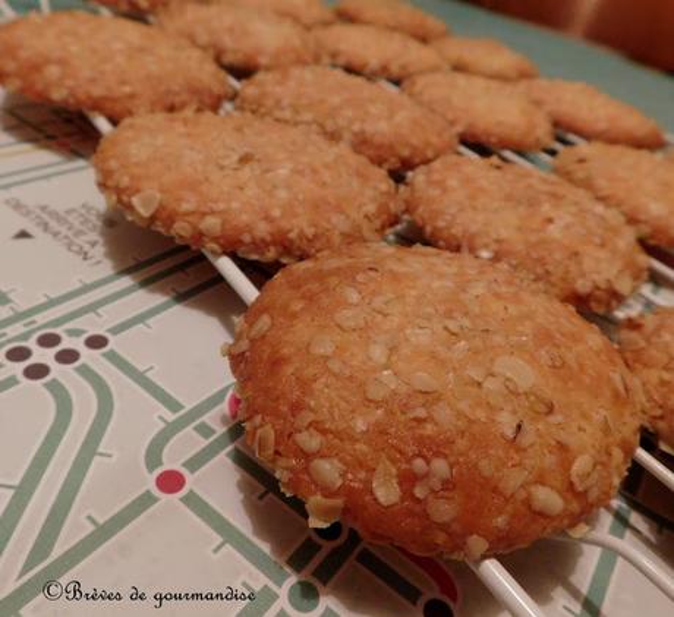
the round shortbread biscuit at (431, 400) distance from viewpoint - 6.0 inches.
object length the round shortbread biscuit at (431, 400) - 2.5 inches.
